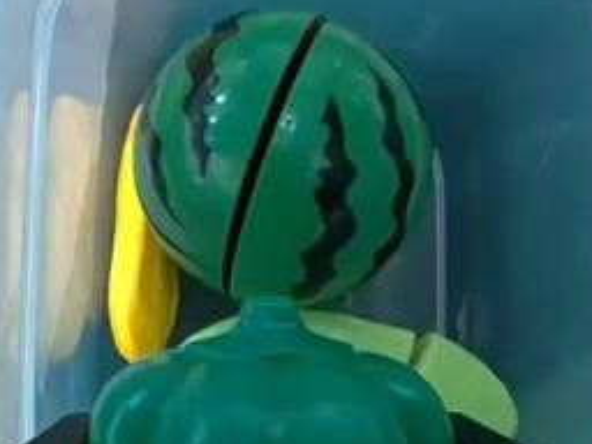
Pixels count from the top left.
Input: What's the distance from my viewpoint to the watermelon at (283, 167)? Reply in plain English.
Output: The watermelon at (283, 167) sits 13.4 centimeters from the camera.
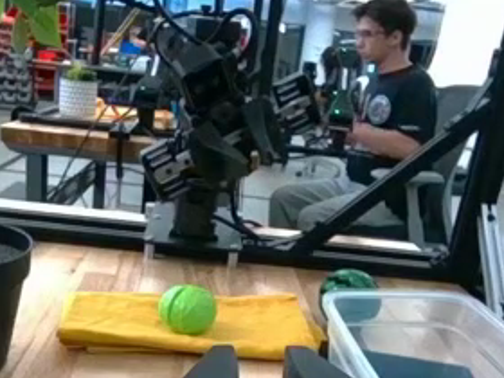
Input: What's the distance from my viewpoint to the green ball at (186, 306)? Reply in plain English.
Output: The green ball at (186, 306) sits 53.2 centimeters from the camera.
